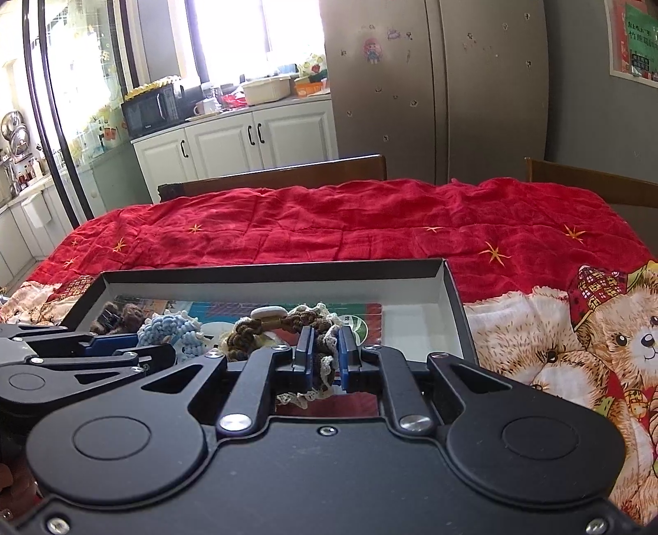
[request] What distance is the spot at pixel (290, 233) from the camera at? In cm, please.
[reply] 32.9 cm, roughly.
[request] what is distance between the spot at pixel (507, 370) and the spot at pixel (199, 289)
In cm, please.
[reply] Straight line: 24.0 cm.
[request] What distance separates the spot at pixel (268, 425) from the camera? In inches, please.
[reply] 2.2 in.
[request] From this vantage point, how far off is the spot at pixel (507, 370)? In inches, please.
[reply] 6.3 in from the camera.
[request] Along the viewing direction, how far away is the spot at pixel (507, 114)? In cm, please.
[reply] Approximately 96.8 cm.
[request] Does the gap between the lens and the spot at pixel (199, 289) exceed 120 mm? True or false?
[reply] true
